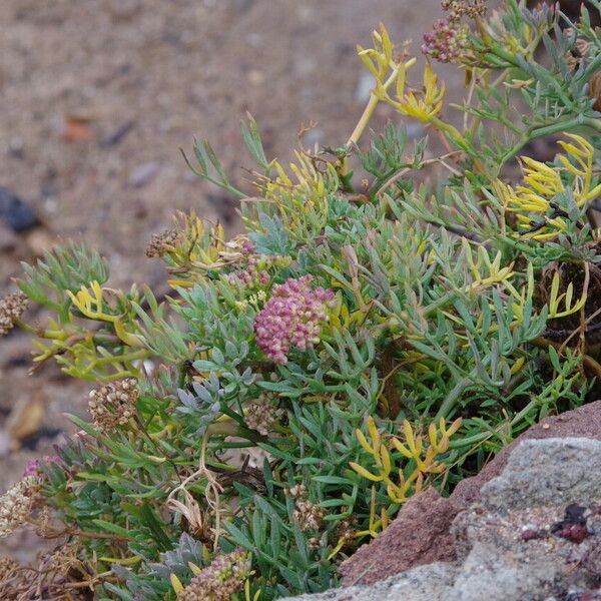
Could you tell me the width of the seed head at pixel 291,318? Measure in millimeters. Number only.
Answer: 53
